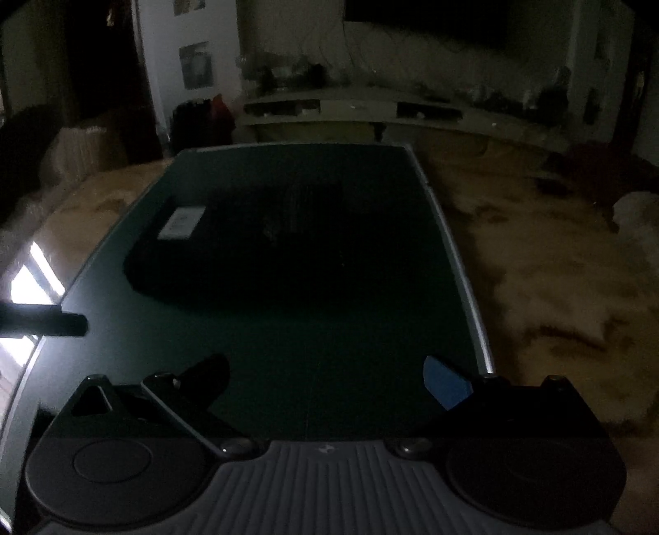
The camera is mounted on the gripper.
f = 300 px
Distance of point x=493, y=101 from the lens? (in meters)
about 1.510 m
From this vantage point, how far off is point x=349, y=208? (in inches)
about 17.9 in
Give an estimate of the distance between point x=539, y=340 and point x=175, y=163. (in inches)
about 30.6 in
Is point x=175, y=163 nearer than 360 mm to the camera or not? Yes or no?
no
